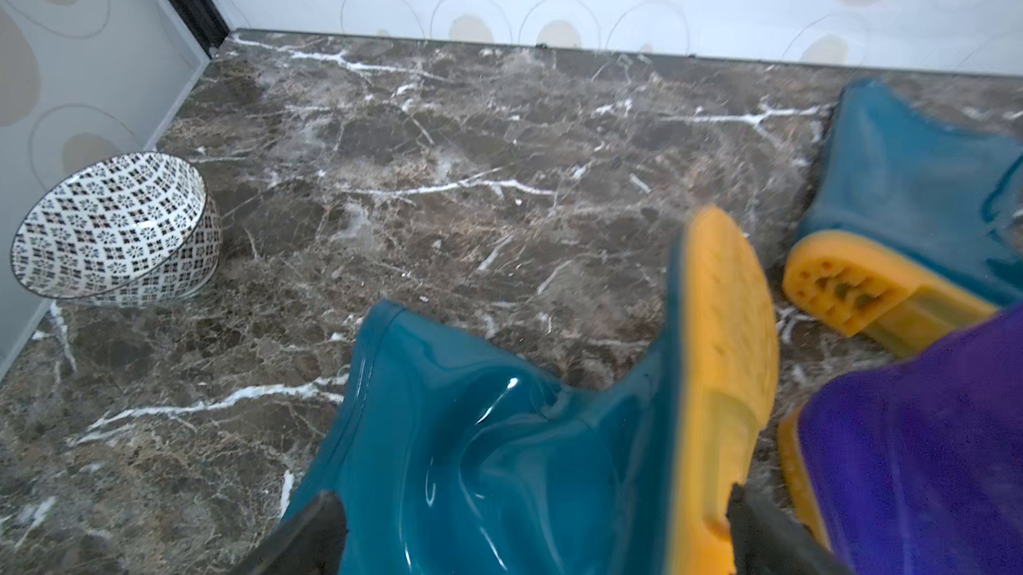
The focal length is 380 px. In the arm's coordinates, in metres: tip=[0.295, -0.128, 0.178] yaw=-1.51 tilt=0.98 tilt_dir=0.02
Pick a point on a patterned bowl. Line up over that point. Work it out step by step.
Patterned bowl: pixel (116, 241)
Going straight down, the gripper lands at: (518, 520)
Offset right in the image ≈ -0.319 m
Offset up in the image ≈ 0.179 m
Image right, in the arm's axes = (cos(yaw), sin(yaw)) = (cos(-1.51), sin(-1.51)) = (0.061, -0.998)
Image up, in the arm's axes = (-sin(yaw), cos(yaw)) = (0.998, 0.061)
Move = offset right × image right + offset up × image up = -0.319 × (0.061, -0.998) + 0.179 × (0.998, 0.061) = (0.159, 0.329) m
Target = tip + move = (0.295, -0.128) + (0.159, 0.329) = (0.454, 0.201) m
Distance to move = √(0.159² + 0.329²) = 0.365 m
Lined up before moving (within 0.02 m)? 0.365 ≥ 0.02, so no
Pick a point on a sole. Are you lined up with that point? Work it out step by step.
Sole: pixel (854, 284)
Going straight down, the gripper lands at: (518, 520)
Offset right in the image ≈ 0.237 m
Offset up in the image ≈ 0.139 m
Image right, in the arm's axes = (cos(yaw), sin(yaw)) = (cos(-1.51), sin(-1.51)) = (0.061, -0.998)
Image up, in the arm's axes = (-sin(yaw), cos(yaw)) = (0.998, 0.061)
Move = offset right × image right + offset up × image up = 0.237 × (0.061, -0.998) + 0.139 × (0.998, 0.061) = (0.153, -0.228) m
Target = tip + move = (0.295, -0.128) + (0.153, -0.228) = (0.448, -0.356) m
Distance to move = √(0.153² + (-0.228)²) = 0.275 m
Lined up (within 0.02 m)? 0.275 ≥ 0.02, so no
